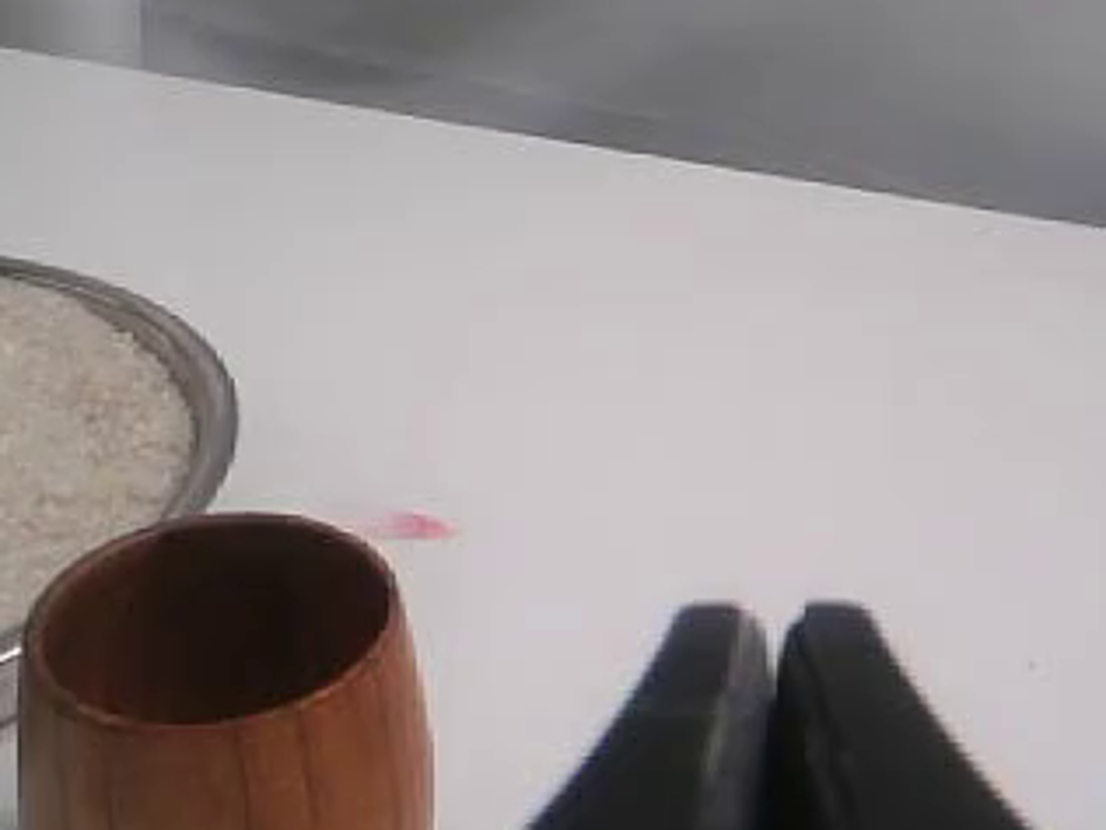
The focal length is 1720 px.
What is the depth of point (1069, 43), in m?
0.78
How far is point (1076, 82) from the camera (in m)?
0.78
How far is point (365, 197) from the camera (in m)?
0.68
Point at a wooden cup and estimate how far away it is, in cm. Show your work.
Location: (225, 737)
Endpoints: (19, 770), (432, 770)
Size in the image = 432 - 19 = 413 px
Actual size ≈ 7.2 cm
Distance from the camera = focal length * actual size / size in the image = 1720 * 7.2 / 413 = 30.0 cm
